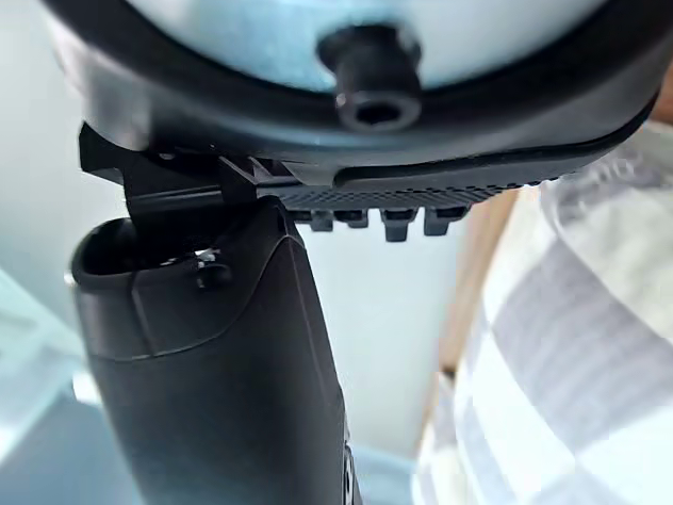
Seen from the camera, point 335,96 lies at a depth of 0.047 meters.
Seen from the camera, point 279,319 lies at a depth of 0.061 meters.
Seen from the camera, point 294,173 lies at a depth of 0.067 meters.
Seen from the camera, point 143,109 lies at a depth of 0.050 meters.
